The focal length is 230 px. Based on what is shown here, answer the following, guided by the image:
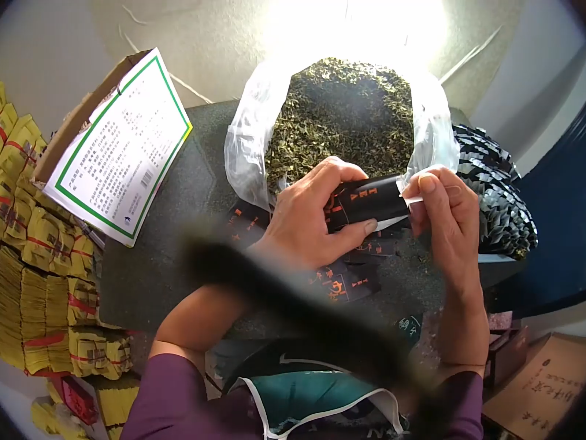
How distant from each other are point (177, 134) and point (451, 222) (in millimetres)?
554

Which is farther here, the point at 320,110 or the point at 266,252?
the point at 320,110

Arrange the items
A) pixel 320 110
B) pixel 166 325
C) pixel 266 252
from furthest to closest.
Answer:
pixel 320 110 > pixel 166 325 > pixel 266 252

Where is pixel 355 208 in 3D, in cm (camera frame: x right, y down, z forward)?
(6.0, -1.1, 21.1)

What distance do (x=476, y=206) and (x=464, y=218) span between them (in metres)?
0.019

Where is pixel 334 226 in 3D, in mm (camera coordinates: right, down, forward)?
(42, 7, 228)

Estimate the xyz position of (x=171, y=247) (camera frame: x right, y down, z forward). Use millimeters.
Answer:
(-238, 56, 394)

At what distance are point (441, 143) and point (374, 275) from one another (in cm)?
25.1

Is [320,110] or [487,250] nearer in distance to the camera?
[487,250]

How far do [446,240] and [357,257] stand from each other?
0.749ft

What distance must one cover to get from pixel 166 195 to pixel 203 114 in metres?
0.266

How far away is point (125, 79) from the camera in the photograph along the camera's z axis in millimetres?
243

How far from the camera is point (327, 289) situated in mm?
363

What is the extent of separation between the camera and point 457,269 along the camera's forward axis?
16.5cm

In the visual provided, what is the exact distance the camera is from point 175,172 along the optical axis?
18.46 inches

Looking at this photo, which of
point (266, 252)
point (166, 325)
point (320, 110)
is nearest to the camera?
point (266, 252)

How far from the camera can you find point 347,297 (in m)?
0.361

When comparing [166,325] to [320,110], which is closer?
[166,325]

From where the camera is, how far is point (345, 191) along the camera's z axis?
0.217 metres

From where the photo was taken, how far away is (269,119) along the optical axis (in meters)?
0.328

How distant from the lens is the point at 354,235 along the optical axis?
20.3 centimetres

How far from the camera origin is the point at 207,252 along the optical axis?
0.387 metres

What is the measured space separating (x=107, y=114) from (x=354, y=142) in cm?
44.4
